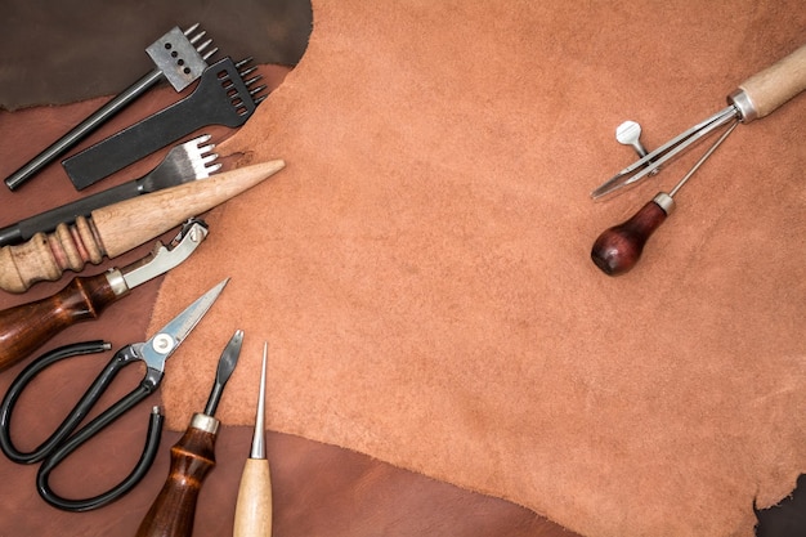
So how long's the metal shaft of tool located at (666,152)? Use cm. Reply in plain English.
About 8.2 centimetres.
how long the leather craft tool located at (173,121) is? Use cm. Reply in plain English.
I'd guess 10.5 centimetres.
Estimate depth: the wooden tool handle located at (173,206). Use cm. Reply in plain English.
It's roughly 53.2 centimetres from the lens.
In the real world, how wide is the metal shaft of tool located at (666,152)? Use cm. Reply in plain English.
roughly 0.8 centimetres
